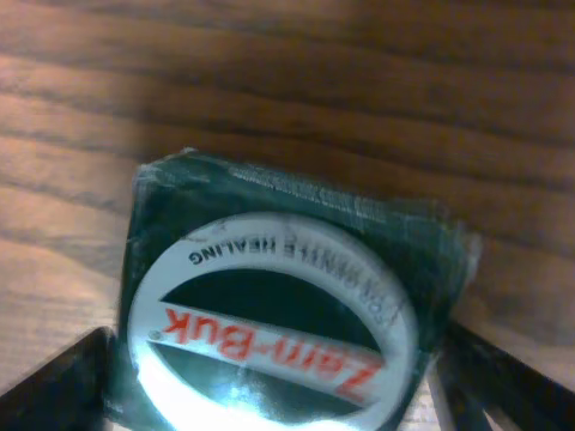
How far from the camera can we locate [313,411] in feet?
0.25

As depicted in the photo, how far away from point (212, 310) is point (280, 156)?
39 mm

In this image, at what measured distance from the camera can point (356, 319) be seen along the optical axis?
7.4 centimetres

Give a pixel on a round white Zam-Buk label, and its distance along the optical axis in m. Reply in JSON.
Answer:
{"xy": [272, 323], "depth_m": 0.074}

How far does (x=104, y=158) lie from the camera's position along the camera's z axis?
9.5cm

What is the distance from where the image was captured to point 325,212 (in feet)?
0.24

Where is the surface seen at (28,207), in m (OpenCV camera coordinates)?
(-0.070, -0.002, 0.100)

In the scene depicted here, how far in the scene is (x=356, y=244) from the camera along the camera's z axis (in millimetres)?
73

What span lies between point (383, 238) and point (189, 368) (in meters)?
0.04

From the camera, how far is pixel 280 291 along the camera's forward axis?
7.3cm

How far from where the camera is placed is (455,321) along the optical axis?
91 mm

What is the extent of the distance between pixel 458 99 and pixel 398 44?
0.02 metres

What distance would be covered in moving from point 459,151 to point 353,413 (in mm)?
61

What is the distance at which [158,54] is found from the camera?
0.09 m

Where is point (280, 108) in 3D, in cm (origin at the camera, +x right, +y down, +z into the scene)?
(-0.2, -2.5, 9.0)

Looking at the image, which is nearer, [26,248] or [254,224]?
[254,224]

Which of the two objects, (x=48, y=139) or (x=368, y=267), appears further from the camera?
(x=48, y=139)
